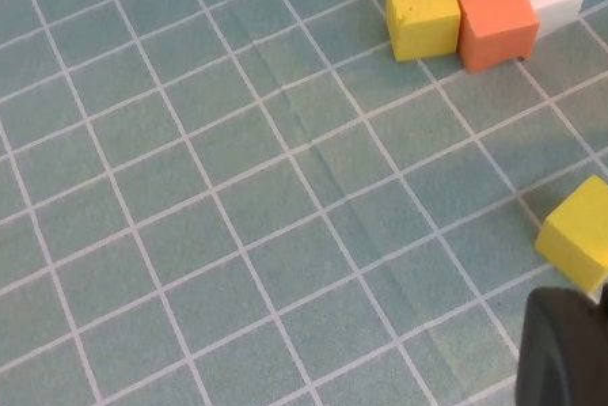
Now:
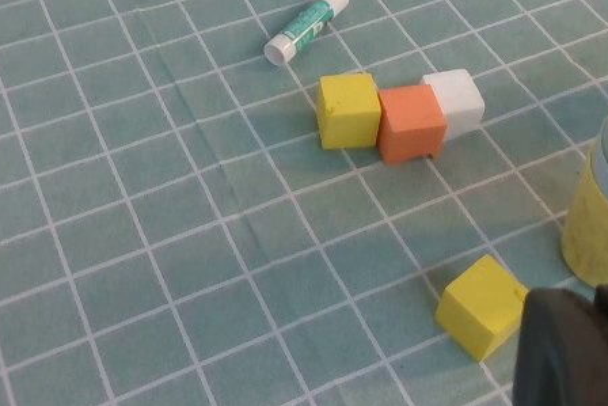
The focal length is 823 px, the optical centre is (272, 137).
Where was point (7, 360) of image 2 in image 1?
[77, 321]
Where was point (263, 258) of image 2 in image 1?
[338, 192]
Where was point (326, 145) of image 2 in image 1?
[399, 57]
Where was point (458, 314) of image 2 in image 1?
[561, 245]
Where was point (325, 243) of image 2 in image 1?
[405, 170]
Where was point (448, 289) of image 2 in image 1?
[549, 219]
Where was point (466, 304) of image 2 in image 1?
[570, 235]
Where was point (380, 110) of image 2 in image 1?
[460, 13]
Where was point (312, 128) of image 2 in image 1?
[383, 37]
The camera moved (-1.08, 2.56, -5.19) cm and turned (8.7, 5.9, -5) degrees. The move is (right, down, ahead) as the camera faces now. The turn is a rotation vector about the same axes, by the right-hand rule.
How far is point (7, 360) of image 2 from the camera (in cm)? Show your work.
Same point in image 1: (77, 321)
Lens distortion: small
Corrected for the turn = (77, 321) rotated by (-8.7, -5.9, 5) degrees = (-49, 443)
Parallax in y = 443 − 360 = 83 px
Pixels from centre = 443 − 137 = 306 px
Depth = (focal length × move down − pixels from centre × move ahead) ÷ parallax = (823 × 2.56 − 306 × (-5.19)) ÷ 83 = (2106.88 − (-1588.14)) ÷ 83 = 3695.02 ÷ 83 = 44.5 cm
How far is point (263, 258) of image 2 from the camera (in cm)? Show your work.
Same point in image 1: (338, 192)
Lens distortion: small
Corrected for the turn = (338, 192) rotated by (-8.7, -5.9, 5) degrees = (243, 321)
Parallax in y = 321 − 258 = 63 px
Pixels from centre = 321 − 137 = 184 px
Depth = (focal length × move down − pixels from centre × move ahead) ÷ parallax = (823 × 2.56 − 184 × (-5.19)) ÷ 63 = (2106.88 − (-954.96)) ÷ 63 = 3061.84 ÷ 63 = 48.6 cm
